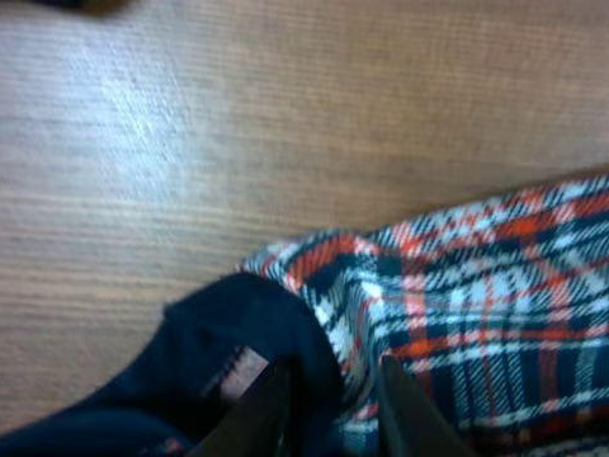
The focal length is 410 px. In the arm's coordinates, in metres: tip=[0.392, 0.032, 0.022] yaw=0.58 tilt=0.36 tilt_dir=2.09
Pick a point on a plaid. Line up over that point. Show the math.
Plaid: at (548, 296)
Going straight down, the gripper lands at: (334, 347)
Gap right in the image ≈ 0.067 m
Gap up in the image ≈ 0.010 m
Image right, in the arm's axes = (cos(yaw), sin(yaw)) = (cos(0.58), sin(0.58)) = (0.836, 0.548)
Image up, in the arm's axes = (-sin(yaw), cos(yaw)) = (-0.548, 0.836)
Move = gap right × image right + gap up × image up = 0.067 × (0.836, 0.548) + 0.010 × (-0.548, 0.836) = (0.051, 0.045) m
Goal = tip + move = (0.392, 0.032) + (0.051, 0.045) = (0.443, 0.077) m
Length of the move = √(0.051² + 0.045²) = 0.068 m
Lined up to begin with (within 0.02 m)? 0.068 ≥ 0.02, so no
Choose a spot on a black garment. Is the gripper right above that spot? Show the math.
Black garment: at (151, 410)
Going straight down, the gripper lands at: (334, 347)
Gap right in the image ≈ -0.057 m
Gap up in the image ≈ -0.027 m
Image right, in the arm's axes = (cos(yaw), sin(yaw)) = (cos(0.58), sin(0.58)) = (0.836, 0.548)
Image up, in the arm's axes = (-sin(yaw), cos(yaw)) = (-0.548, 0.836)
Move = gap right × image right + gap up × image up = -0.057 × (0.836, 0.548) + (-0.027) × (-0.548, 0.836) = (-0.033, -0.054) m
Goal = tip + move = (0.392, 0.032) + (-0.033, -0.054) = (0.359, -0.022) m
Length of the move = √((-0.033)² + (-0.054)²) = 0.063 m
Lined up (within 0.02 m)? 0.063 ≥ 0.02, so no
